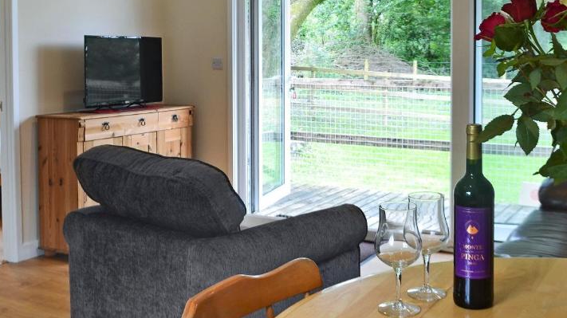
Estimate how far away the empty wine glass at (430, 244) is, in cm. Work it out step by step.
Opposite edges: (429, 191), (428, 302)
Real size ≈ 21.3 cm
Apparent size = √((429 - 428)² + (302 - 191)²) = 111 px
Focal length ≈ 670 px
Depth = focal length × real size / apparent size = 670 × 21.3 / 111 = 128.6 cm
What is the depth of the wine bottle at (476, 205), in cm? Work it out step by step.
Opposite edges: (473, 123), (473, 309)
Real size ≈ 33.1 cm
Apparent size = 309 - 123 = 186 px
Depth = focal length × real size / apparent size = 670 × 33.1 / 186 = 119.2 cm
